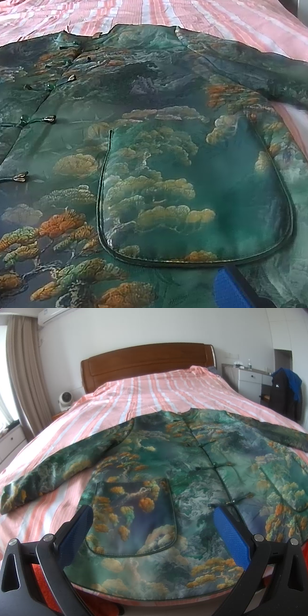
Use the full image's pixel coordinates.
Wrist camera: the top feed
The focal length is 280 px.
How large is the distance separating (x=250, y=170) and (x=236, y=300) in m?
0.133

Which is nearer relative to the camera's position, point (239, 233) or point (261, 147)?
point (239, 233)

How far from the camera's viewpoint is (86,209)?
192 millimetres

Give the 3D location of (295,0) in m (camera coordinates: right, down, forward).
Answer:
(0.916, -0.959, 1.419)

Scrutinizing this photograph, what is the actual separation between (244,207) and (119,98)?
0.195 metres

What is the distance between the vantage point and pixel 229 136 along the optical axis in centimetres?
24.1

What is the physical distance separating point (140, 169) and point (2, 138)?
0.162 m

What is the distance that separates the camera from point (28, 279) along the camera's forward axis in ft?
0.496

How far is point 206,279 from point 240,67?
30.8 cm

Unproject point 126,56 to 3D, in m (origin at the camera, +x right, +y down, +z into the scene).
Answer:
(-0.038, -0.154, 0.427)

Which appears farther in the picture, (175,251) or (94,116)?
(94,116)

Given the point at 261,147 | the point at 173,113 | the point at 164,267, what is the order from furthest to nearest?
the point at 173,113
the point at 261,147
the point at 164,267

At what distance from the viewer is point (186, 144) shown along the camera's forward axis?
0.773ft

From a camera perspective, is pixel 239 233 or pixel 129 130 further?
pixel 129 130

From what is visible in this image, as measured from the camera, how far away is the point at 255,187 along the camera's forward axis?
0.198m

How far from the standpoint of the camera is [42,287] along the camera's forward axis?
5.77 inches

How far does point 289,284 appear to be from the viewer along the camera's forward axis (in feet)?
0.478

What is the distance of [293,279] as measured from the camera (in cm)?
14.7

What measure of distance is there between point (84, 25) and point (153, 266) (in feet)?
2.530

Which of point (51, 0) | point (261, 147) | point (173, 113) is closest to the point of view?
point (261, 147)

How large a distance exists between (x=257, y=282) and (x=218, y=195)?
0.223 ft

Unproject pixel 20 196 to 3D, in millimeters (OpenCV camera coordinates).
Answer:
(-103, 32, 201)

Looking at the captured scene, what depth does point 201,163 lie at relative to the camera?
22.0cm
